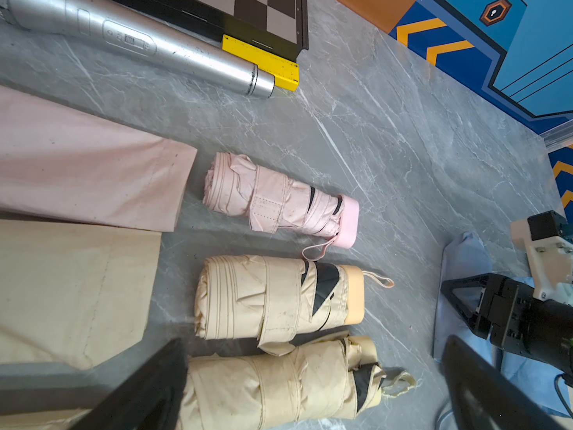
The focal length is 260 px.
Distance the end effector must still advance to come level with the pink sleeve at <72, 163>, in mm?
117 millimetres.

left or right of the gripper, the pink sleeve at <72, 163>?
Left.

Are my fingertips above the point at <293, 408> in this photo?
Yes.

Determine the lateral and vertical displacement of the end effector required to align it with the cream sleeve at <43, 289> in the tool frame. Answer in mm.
163 millimetres left, then 26 millimetres down.

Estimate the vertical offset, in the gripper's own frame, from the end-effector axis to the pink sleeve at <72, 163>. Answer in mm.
27 millimetres up.

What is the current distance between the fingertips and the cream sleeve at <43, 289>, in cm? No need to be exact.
17 centimetres.

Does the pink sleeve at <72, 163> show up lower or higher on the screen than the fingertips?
Higher.

